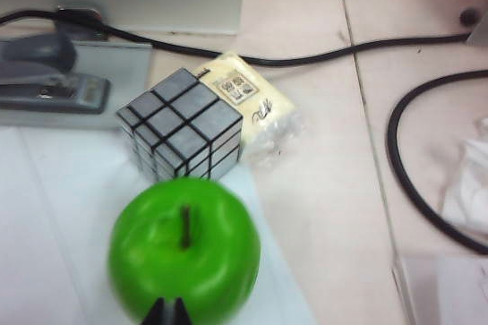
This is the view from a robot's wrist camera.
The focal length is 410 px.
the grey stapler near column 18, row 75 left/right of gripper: left
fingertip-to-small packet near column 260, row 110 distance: 0.21m
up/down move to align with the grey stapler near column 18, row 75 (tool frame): down by 0.03m
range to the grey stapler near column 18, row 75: 0.29m
